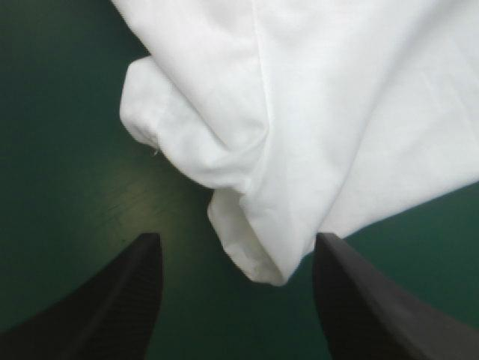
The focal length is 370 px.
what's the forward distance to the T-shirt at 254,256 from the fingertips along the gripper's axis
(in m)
0.048
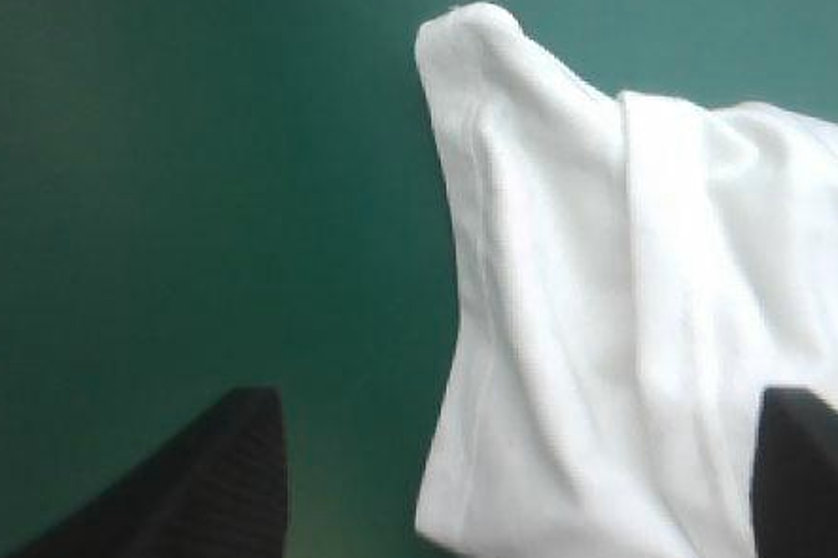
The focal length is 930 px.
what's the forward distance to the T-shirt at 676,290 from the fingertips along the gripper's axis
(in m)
0.160
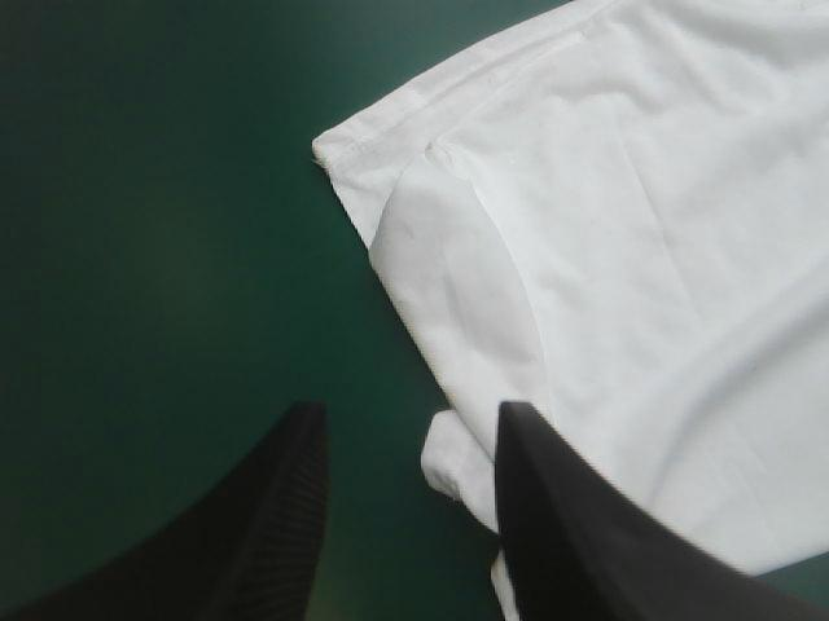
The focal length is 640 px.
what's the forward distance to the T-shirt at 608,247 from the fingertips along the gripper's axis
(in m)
0.226
